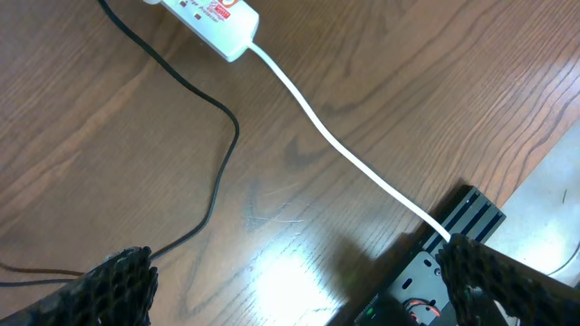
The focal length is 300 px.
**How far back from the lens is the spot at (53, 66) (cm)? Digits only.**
35.1

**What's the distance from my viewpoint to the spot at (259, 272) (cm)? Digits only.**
36.7

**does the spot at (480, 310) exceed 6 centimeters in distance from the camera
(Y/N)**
Y

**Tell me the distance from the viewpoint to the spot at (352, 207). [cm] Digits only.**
37.4

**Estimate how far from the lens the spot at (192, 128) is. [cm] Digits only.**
36.2

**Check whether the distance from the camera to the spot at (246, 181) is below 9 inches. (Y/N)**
N

